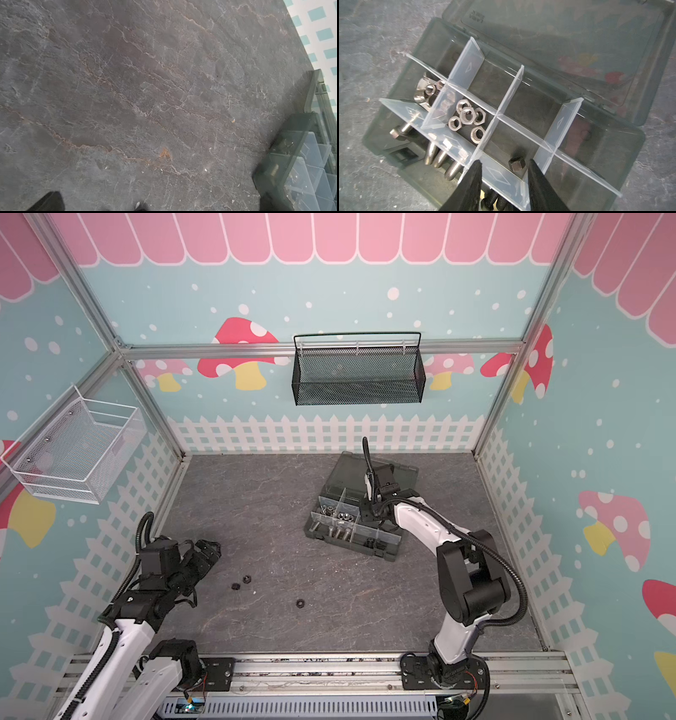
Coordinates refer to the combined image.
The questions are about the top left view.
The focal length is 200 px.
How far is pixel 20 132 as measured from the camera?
154 millimetres

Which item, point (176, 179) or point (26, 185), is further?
point (176, 179)

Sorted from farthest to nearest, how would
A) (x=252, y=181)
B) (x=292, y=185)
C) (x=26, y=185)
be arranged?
(x=292, y=185)
(x=252, y=181)
(x=26, y=185)

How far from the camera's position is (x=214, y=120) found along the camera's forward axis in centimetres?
29.8

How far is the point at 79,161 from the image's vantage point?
181 millimetres

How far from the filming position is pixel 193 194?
265 mm

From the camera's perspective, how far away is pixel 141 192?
0.219 m

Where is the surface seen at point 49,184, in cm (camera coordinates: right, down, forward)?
(-10.0, 6.2, 16.6)

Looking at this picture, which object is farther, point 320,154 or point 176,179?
point 320,154

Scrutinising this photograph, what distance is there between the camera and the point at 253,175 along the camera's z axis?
0.350 m

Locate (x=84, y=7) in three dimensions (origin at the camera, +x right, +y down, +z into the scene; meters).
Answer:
(-0.083, -0.090, 0.186)

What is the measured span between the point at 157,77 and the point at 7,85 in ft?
0.477

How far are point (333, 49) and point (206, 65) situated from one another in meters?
0.458

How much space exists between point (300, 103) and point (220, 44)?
29.9 cm

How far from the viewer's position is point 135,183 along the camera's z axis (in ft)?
0.705

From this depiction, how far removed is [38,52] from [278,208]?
0.192 m

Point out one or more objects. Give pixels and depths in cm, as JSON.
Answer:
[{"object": "table", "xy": [131, 97], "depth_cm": 21.6}]

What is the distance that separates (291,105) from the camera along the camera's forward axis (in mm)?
458
